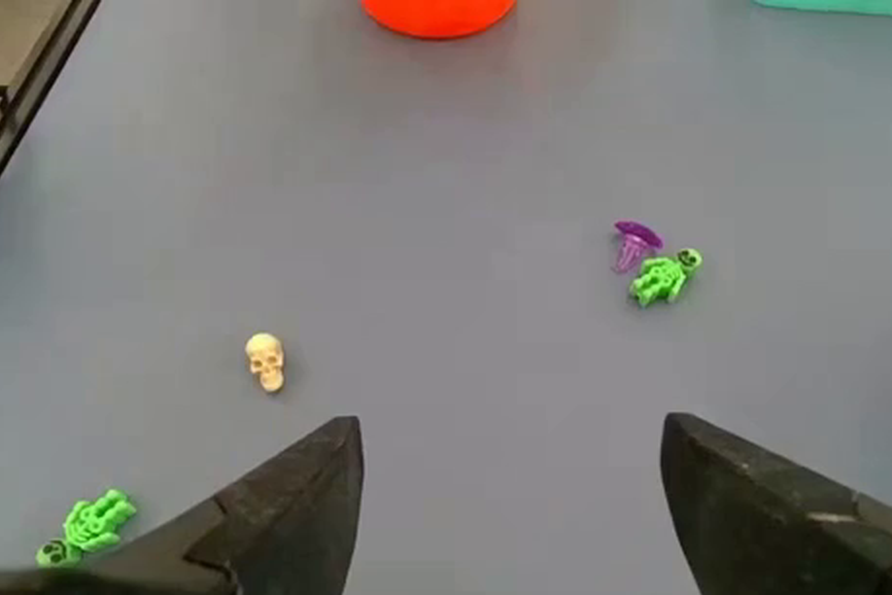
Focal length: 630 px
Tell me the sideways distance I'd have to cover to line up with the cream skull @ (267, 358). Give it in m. 0.087 meters to the left.
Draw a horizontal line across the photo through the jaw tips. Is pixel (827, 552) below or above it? Below.
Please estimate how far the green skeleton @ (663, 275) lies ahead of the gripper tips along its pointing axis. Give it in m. 0.173 meters.
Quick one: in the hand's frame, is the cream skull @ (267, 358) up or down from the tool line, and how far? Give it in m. 0.039 meters down.
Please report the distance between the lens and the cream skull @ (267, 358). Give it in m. 0.258 meters.
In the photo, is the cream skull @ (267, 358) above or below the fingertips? Above.
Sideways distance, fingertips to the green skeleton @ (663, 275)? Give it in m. 0.081 meters to the right.
